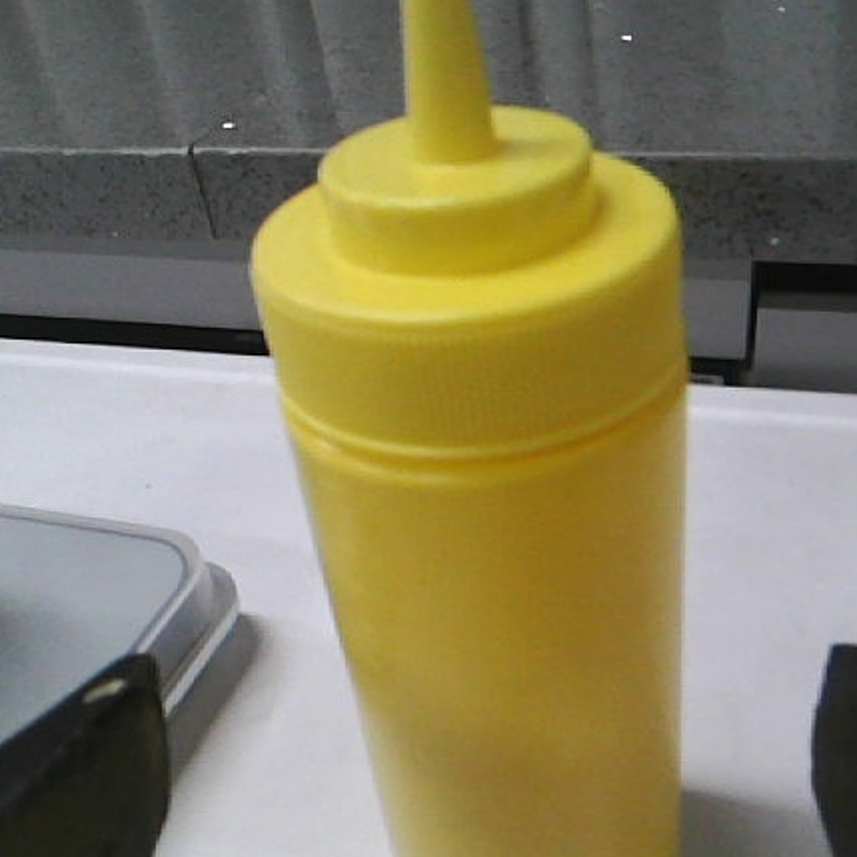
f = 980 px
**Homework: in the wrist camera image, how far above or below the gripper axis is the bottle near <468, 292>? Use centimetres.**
4.8 cm up.

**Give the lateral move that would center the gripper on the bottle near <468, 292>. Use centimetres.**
Roughly 0.5 cm left.

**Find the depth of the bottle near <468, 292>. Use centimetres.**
11.7 cm or so.

